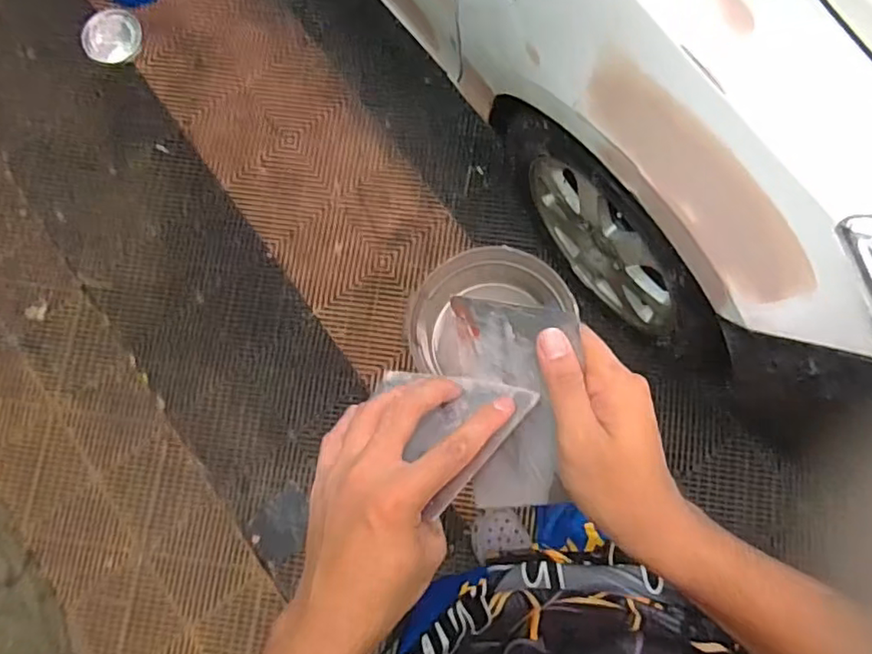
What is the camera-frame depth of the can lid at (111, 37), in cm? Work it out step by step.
Opposite edges: (80, 36), (143, 36)
True span parallel to the image plane ≈ 16.4 cm
Apparent span = 143 - 80 = 63 px
Focal length ≈ 610 px
Depth = focal length · true span / apparent span = 610 · 16.4 / 63 = 158.8 cm
